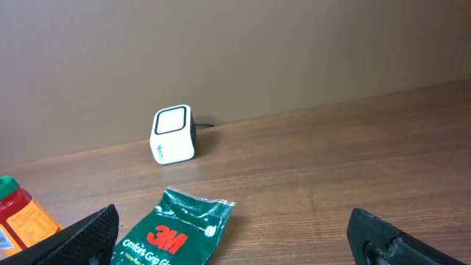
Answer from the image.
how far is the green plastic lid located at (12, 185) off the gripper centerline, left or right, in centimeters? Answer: 22.3 centimeters to the left
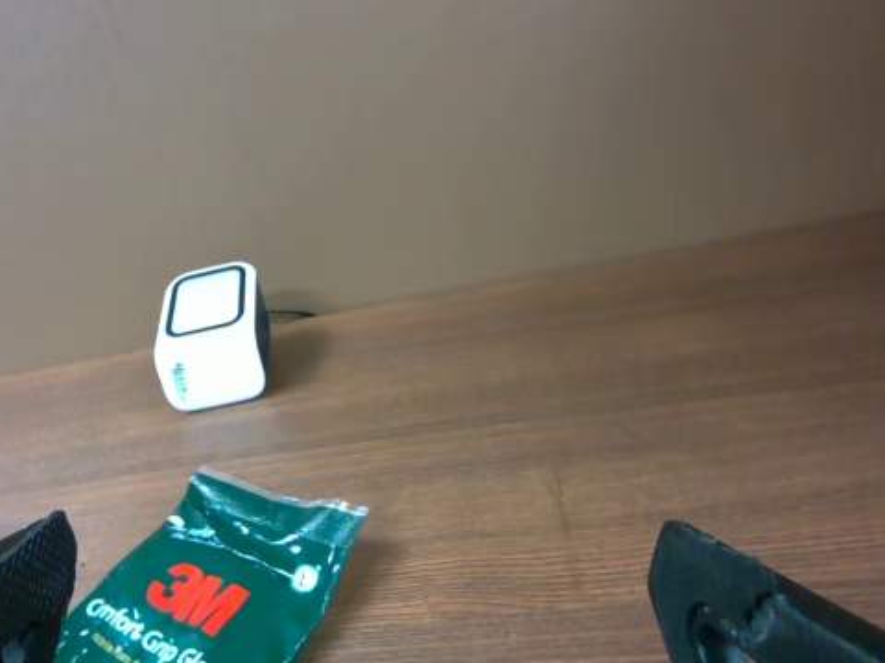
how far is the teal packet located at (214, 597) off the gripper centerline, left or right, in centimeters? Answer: 7.8 centimeters to the left
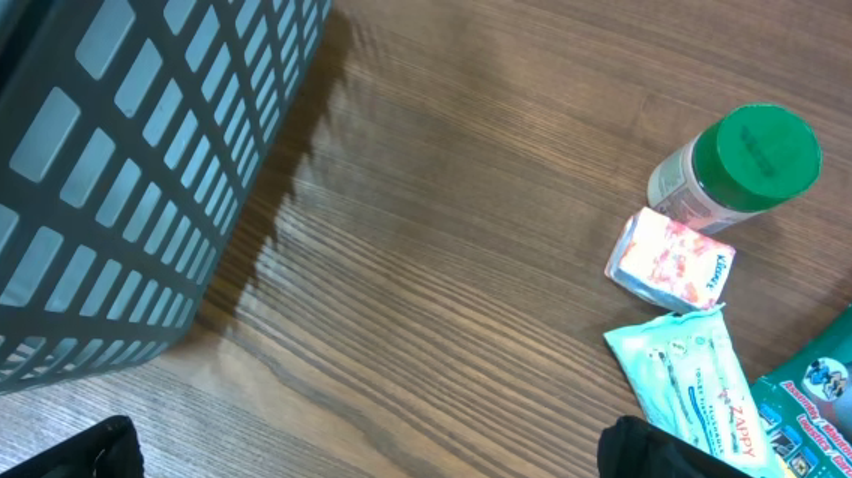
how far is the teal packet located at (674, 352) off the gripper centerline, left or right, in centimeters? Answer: 20.2 centimeters to the right
